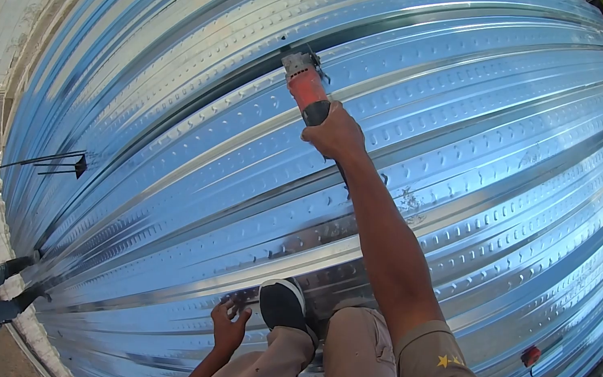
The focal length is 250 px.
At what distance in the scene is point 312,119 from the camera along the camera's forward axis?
442 millimetres

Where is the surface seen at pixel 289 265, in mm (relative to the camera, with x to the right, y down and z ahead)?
(-28, 188, 590)

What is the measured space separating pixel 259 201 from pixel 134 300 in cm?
69.7

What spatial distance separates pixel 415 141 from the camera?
0.510 meters

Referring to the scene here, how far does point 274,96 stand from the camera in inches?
22.58

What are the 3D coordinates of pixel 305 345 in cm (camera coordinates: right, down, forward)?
(1.0, 34.5, 47.0)

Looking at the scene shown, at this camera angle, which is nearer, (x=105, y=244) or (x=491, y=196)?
(x=491, y=196)

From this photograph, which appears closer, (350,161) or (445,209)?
(350,161)

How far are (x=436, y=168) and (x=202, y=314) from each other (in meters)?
0.764

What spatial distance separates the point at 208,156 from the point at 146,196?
0.251m

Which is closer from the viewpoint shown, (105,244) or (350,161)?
(350,161)

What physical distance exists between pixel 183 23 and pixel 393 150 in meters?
0.780

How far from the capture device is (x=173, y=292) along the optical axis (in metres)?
0.685

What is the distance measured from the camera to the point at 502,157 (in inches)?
18.15

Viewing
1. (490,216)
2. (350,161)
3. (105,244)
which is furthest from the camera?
(105,244)

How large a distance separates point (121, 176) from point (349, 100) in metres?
0.801

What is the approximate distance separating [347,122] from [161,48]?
765 mm

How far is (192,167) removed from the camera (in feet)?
1.927

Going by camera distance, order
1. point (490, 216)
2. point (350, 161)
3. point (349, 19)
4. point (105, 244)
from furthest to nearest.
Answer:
1. point (105, 244)
2. point (349, 19)
3. point (490, 216)
4. point (350, 161)

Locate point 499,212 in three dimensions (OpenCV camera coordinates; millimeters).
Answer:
(460, 44, 437)

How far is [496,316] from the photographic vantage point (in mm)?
454

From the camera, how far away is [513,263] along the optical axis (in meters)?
0.466

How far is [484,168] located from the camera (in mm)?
480
